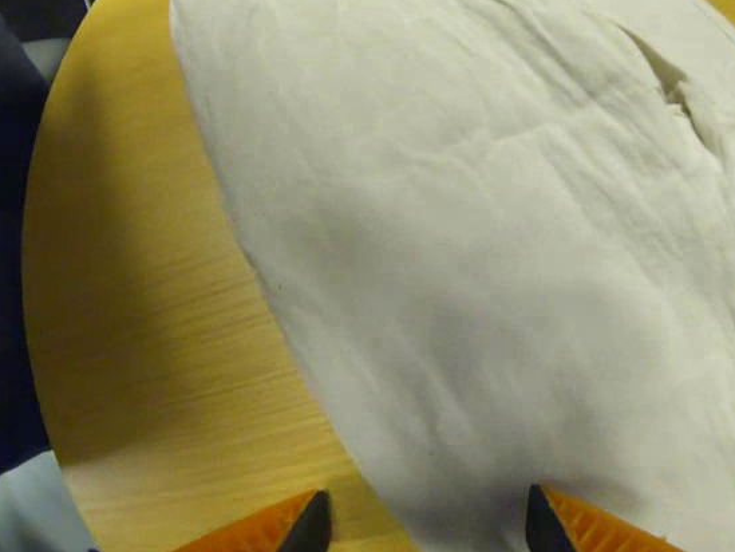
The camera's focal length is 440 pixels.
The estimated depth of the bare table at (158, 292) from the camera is 15.9 cm.
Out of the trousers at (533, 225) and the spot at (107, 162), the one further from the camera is the spot at (107, 162).
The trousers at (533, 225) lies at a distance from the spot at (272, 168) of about 10.2 cm.
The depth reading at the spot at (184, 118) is 17.1 cm.
